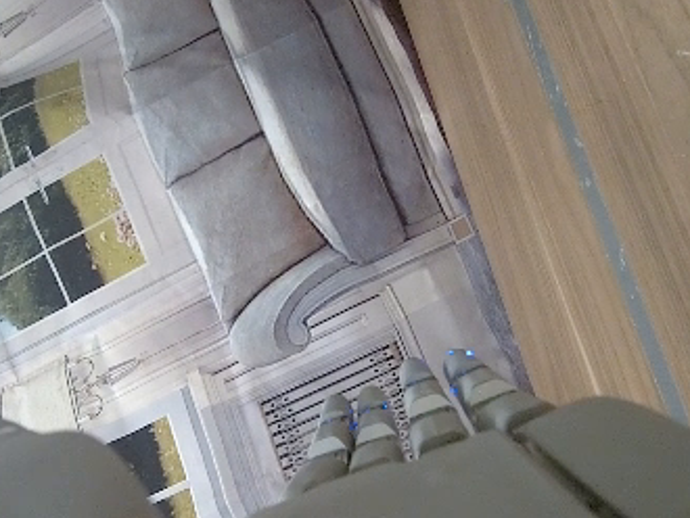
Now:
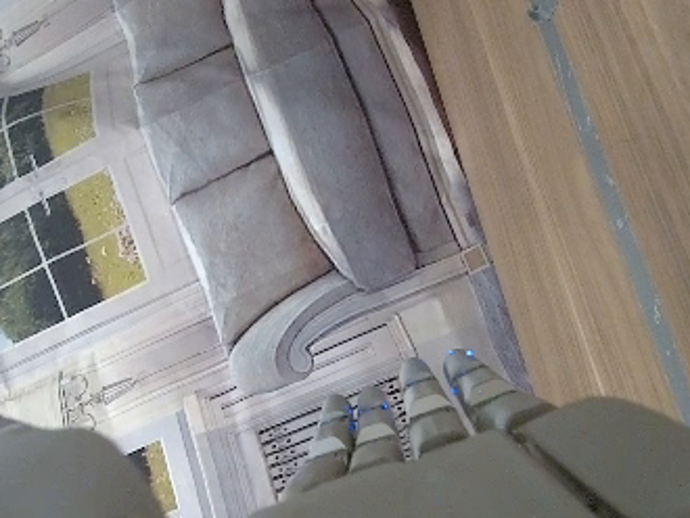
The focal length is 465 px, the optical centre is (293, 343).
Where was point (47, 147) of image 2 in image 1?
[41, 136]
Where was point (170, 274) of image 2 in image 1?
[169, 256]
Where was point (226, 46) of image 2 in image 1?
[213, 31]
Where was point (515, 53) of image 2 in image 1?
[491, 27]
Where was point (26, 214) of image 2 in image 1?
[24, 203]
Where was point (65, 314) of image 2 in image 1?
[68, 299]
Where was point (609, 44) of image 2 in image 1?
[572, 17]
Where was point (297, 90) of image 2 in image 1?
[285, 72]
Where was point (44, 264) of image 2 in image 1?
[45, 251]
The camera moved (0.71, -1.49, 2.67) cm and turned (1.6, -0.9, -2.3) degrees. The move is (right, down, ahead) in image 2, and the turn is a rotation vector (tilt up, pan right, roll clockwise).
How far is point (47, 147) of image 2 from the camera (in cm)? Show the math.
Match in image 1: (41, 136)
Lens distortion: small, but non-square pixels can throw off triangulation
Estimated depth ≈ 66.9 cm
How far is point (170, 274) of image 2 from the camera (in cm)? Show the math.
Match in image 1: (169, 256)
Lens distortion: small, but non-square pixels can throw off triangulation
Estimated depth ≈ 64.1 cm
